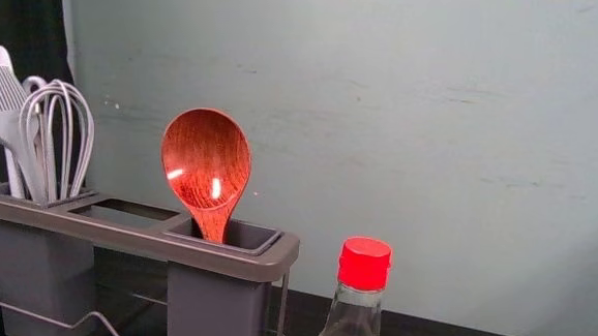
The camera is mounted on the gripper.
How far away from the viewer does the wooden spoon at (x=206, y=156) sit?
The camera is 11.1 inches from the wooden spoon at (x=206, y=156).
i wonder if the wooden spoon at (x=206, y=156) is wider than 1.3 inches
(Y/N)
Y
gripper aperture needed for the red cap at (x=365, y=262)?
1.1 inches
